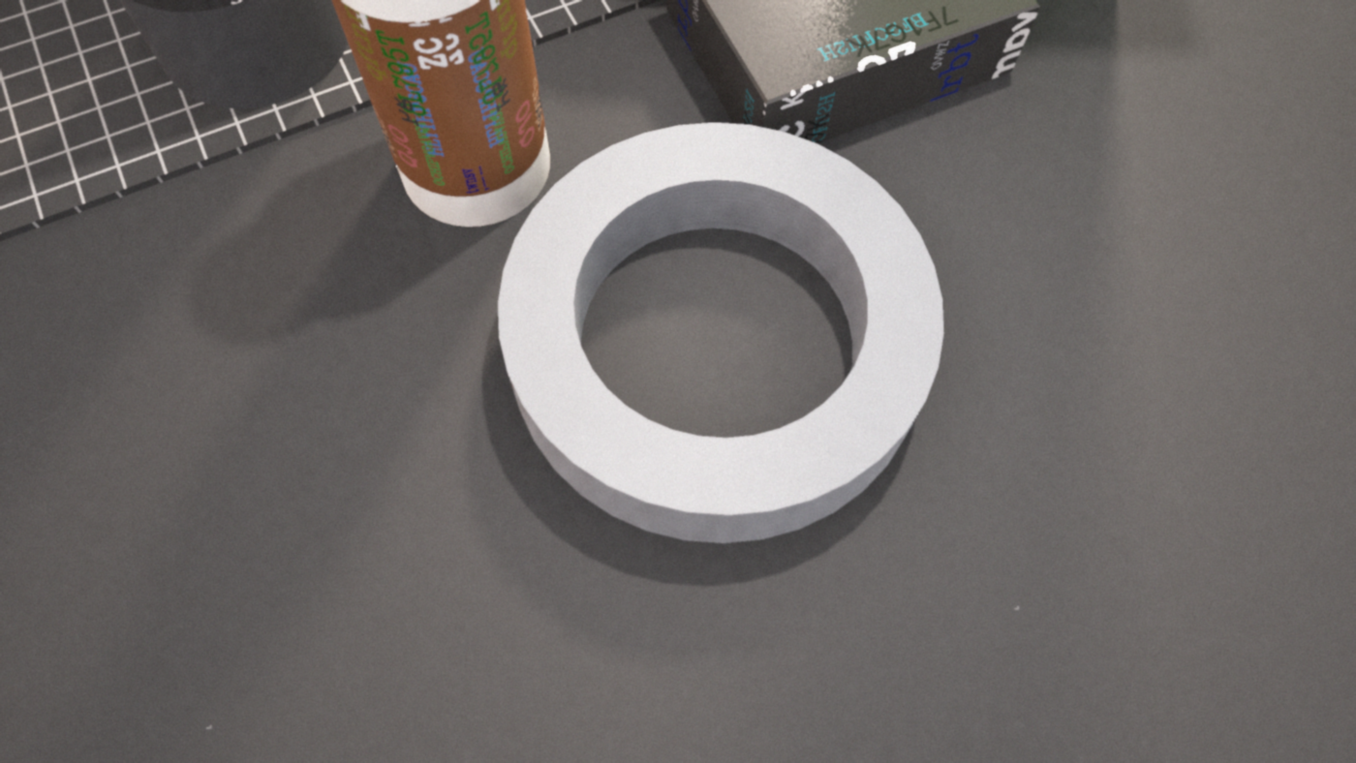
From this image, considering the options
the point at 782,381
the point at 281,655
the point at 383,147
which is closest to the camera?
the point at 281,655

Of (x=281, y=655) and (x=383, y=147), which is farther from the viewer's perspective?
(x=383, y=147)

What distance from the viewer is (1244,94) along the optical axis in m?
0.328

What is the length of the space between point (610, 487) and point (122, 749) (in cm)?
12.9

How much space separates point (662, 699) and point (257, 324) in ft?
0.500

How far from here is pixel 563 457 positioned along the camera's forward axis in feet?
0.827

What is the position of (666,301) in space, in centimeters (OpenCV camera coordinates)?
(-0.3, -2.3, 29.4)

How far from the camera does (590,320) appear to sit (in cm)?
29.1

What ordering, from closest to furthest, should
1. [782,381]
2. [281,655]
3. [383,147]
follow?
[281,655], [782,381], [383,147]

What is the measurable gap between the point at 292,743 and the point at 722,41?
219 mm

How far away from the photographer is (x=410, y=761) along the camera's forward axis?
24.1 centimetres

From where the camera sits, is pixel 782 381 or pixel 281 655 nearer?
pixel 281 655

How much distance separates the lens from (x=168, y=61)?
305 millimetres

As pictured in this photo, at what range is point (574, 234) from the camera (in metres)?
0.274

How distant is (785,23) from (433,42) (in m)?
0.111

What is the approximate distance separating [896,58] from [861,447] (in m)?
0.119

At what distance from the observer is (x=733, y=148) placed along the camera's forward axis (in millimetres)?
287

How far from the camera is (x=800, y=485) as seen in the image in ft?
0.806

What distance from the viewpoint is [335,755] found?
0.242 m

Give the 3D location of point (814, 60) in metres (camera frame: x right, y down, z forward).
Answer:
(0.039, -0.091, 0.294)

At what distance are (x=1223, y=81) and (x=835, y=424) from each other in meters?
0.189

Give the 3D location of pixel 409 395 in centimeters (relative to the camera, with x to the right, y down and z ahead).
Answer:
(-7.3, 0.4, 28.1)
